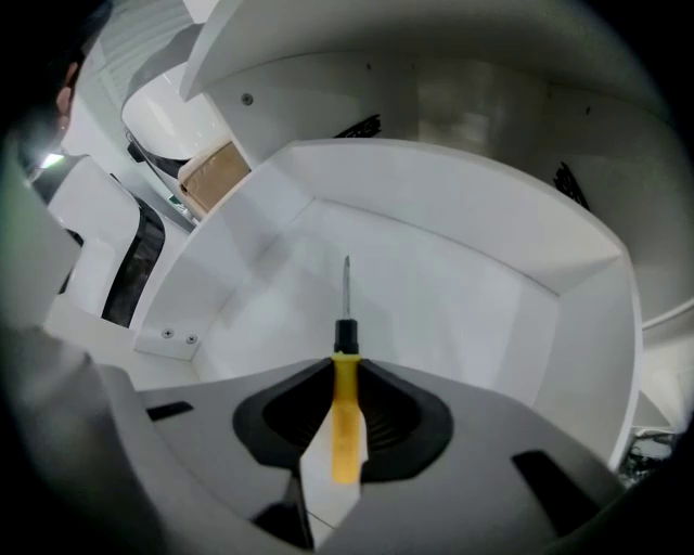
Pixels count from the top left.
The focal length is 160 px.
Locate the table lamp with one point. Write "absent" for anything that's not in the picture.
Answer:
absent
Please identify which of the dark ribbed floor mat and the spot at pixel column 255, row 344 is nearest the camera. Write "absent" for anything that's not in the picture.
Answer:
absent
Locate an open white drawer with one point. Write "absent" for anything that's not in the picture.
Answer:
column 457, row 292
